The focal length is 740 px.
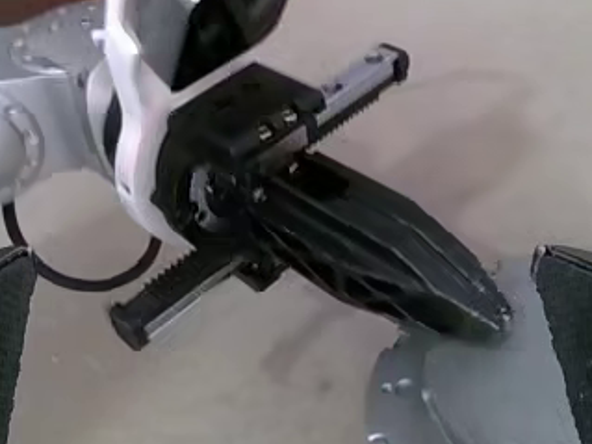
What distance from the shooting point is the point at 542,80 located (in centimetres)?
31.1

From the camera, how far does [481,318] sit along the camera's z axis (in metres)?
0.17

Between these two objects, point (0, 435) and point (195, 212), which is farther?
point (195, 212)

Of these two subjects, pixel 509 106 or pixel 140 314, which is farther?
pixel 509 106

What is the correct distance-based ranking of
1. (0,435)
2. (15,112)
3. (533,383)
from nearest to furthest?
(0,435), (533,383), (15,112)

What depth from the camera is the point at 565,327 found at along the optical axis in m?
0.10

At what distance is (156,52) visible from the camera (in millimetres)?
177

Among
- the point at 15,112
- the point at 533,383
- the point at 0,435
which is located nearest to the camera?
the point at 0,435

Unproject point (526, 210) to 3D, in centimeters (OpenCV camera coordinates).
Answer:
(7.9, -0.4, 26.1)

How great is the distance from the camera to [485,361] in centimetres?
17.2

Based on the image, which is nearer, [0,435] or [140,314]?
[0,435]

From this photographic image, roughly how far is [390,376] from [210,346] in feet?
0.35

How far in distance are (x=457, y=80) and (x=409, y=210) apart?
0.17 m

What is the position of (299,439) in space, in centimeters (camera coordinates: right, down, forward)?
(0.1, 6.7, 22.9)

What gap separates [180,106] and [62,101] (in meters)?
0.06

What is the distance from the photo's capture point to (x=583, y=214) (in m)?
0.25

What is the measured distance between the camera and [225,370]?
260mm

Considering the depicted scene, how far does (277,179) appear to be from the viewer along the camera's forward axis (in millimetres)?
197

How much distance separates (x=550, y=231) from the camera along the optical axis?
0.25 metres

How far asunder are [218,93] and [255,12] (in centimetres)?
3.2

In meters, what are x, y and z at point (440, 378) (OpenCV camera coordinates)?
(0.033, 0.036, 0.174)

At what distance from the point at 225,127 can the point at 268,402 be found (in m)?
0.10

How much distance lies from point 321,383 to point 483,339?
81 millimetres
